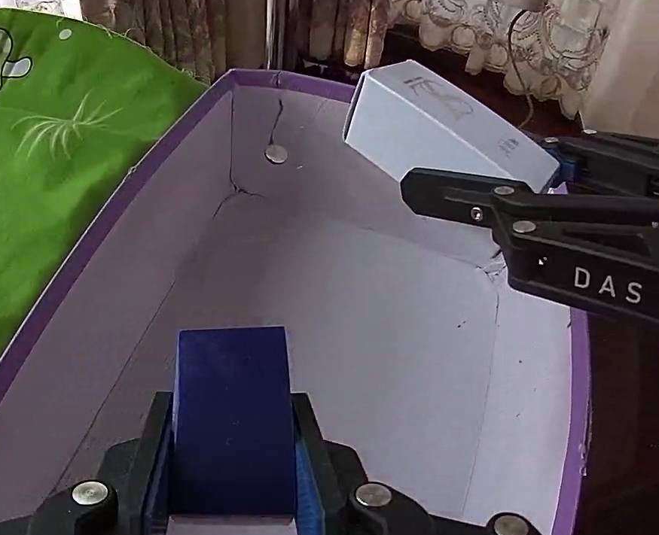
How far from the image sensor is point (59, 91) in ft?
0.88

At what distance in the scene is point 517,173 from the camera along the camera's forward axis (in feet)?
0.52

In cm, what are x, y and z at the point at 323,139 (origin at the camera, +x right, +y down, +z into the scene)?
(-0.2, -9.4, 33.6)

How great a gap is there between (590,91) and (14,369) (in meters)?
1.79

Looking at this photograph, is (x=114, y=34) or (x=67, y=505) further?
(x=114, y=34)

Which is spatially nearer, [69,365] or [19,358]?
[19,358]

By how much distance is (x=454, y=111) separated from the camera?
0.572 feet

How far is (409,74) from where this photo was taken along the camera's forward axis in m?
0.18

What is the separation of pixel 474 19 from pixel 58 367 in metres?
1.58

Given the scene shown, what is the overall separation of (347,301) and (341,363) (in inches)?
2.01

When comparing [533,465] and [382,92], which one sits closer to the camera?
[382,92]

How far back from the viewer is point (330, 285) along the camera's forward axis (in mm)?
343

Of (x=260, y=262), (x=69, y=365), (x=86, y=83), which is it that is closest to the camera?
(x=69, y=365)

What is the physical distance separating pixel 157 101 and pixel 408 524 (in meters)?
0.29

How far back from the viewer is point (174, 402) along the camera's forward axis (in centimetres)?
10.0

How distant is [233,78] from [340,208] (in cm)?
13.4

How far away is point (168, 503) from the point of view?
86 millimetres

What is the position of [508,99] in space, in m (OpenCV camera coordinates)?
(0.655, -0.580, 1.482)

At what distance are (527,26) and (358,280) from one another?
1.39 m

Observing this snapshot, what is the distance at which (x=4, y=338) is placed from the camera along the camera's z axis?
0.16m

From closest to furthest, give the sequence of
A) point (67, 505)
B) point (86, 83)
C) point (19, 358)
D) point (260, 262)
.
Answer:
1. point (67, 505)
2. point (19, 358)
3. point (86, 83)
4. point (260, 262)

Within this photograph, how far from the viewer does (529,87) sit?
1.46 meters

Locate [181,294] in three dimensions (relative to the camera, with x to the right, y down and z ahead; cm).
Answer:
(-10.4, 1.9, 31.4)
